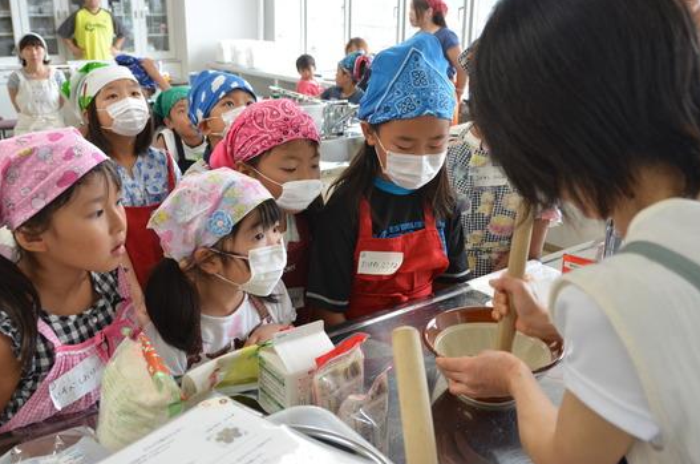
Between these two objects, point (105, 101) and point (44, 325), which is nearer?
point (44, 325)

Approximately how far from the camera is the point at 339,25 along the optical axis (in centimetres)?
671

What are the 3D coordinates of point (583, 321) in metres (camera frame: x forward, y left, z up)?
(0.54, -0.21, -0.08)

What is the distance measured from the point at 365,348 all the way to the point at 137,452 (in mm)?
537

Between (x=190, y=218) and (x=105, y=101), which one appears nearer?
(x=190, y=218)

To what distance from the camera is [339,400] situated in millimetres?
829

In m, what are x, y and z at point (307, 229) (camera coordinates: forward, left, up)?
(1.57, 0.11, 0.01)

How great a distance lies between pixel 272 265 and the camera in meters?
1.20

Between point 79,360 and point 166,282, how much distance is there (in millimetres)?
196

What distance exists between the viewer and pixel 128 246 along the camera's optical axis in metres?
1.78

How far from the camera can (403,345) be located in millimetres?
684

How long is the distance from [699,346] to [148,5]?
7833 millimetres

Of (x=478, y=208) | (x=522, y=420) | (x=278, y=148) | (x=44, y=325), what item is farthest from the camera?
(x=478, y=208)

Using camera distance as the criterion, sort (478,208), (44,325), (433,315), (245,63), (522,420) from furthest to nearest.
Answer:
1. (245,63)
2. (478,208)
3. (433,315)
4. (44,325)
5. (522,420)

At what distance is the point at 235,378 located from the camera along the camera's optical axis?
35.0 inches

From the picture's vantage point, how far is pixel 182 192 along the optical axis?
116cm

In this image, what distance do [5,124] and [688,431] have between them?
564 centimetres

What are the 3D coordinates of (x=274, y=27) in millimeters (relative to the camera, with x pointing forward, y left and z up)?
(7658, 960, 2595)

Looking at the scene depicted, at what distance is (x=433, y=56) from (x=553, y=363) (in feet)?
2.60

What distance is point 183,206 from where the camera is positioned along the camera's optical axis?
115 cm

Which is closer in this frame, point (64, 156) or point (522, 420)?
point (522, 420)

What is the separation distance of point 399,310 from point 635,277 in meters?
0.76

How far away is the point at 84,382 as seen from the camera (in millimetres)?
1045
